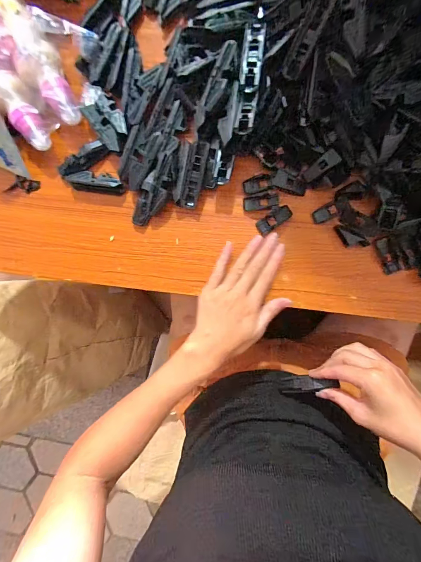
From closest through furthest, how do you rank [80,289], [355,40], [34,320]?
[355,40] → [34,320] → [80,289]

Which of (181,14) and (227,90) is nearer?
(227,90)

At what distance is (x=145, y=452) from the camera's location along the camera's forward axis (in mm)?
715

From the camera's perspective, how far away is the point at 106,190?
0.37 metres

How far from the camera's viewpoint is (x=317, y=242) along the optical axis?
346mm

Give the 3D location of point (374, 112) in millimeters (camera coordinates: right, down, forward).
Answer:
(162, -166, 295)

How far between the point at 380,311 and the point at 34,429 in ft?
4.36

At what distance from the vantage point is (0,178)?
0.39m

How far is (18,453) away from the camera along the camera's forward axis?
4.105ft

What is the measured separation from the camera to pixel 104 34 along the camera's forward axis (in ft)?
1.14

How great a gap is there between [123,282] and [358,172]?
301 millimetres

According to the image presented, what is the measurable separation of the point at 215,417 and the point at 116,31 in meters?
0.49

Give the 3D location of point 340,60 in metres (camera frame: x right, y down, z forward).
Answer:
(0.124, -0.211, 0.284)

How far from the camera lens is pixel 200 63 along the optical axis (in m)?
0.30

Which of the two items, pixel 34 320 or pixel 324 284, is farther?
pixel 34 320

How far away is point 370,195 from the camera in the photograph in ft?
1.05

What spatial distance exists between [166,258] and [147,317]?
56.2 cm

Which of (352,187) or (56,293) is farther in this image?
(56,293)

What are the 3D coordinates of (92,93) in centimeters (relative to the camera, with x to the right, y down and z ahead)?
(-13.7, -21.8, 34.8)

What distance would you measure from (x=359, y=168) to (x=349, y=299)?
0.14 m

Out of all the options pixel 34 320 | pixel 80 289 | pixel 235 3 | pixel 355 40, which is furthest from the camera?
pixel 80 289

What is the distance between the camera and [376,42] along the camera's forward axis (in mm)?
276

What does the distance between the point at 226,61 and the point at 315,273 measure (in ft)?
0.80
